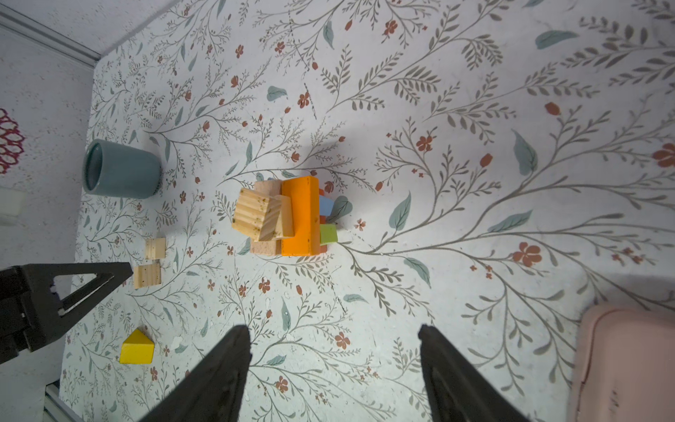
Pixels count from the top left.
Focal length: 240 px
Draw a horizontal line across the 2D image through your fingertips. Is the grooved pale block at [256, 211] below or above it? The grooved pale block at [256, 211] appears above the fingertips in the 2D image.
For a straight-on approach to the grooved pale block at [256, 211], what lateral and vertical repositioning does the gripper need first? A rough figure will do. That's 5cm to the left and 1cm up.
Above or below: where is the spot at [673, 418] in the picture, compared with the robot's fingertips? The spot at [673, 418] appears below the robot's fingertips in the picture.
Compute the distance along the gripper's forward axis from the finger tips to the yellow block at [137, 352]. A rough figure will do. 16cm.
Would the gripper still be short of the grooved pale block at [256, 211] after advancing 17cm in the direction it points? no
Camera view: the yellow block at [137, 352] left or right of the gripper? Going by the photo, left.
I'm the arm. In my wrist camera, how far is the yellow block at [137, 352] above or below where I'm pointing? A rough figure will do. A correction of 25cm down.
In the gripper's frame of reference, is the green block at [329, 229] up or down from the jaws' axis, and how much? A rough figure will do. You'd move 2cm down.
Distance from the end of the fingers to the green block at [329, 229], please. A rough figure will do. roughly 11cm
